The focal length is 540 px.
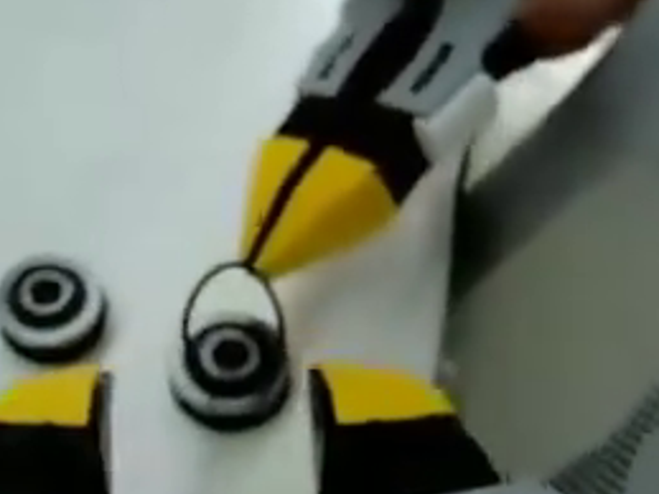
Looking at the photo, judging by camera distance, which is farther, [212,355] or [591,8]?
[591,8]

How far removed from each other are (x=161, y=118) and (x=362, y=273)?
14.5 centimetres

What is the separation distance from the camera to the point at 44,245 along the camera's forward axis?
21.8 centimetres

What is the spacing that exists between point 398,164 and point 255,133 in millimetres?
144

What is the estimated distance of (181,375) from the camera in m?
0.178

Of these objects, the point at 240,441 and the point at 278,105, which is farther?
the point at 278,105

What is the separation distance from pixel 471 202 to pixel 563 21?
11.4 centimetres

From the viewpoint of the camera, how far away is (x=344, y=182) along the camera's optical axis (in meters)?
0.167

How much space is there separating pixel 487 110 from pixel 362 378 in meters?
0.106

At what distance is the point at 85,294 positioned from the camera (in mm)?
187

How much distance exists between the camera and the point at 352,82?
0.197 m

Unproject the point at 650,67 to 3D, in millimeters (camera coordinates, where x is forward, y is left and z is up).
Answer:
(203, -148, 67)

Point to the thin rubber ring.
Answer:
[220, 268]

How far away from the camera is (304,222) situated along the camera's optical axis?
168mm

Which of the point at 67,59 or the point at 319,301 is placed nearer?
the point at 319,301

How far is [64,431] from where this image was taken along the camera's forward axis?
86mm

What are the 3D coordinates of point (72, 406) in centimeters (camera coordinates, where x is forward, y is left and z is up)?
(9.3, 4.6, -3.3)

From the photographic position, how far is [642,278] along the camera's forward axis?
7.96 inches
